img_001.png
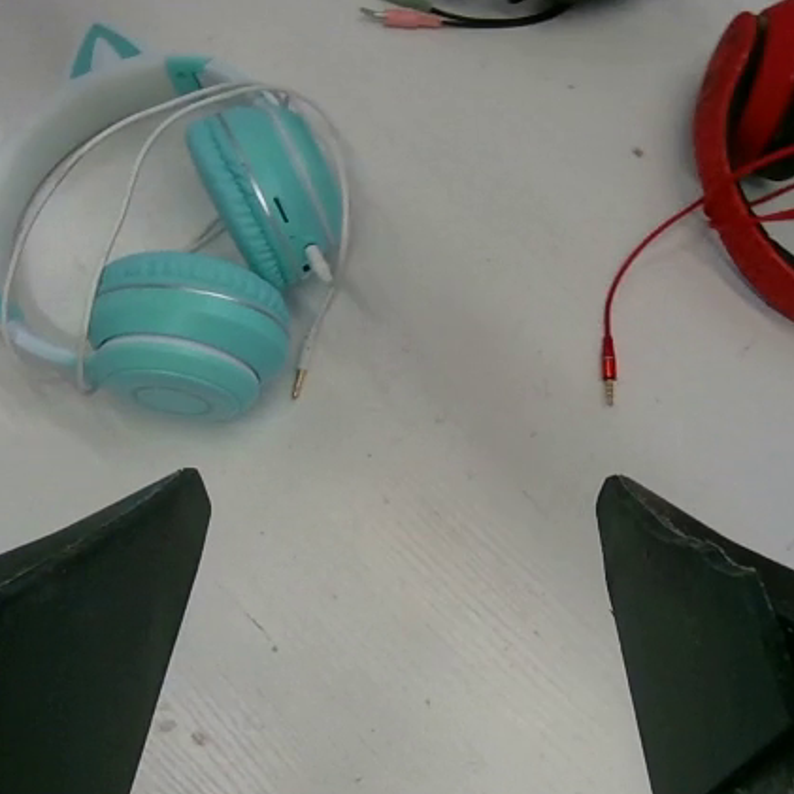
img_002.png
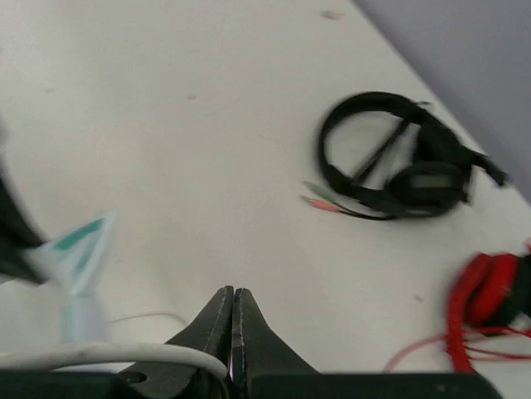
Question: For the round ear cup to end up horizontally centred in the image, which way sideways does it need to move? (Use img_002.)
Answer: left

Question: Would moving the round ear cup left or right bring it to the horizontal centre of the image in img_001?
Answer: right

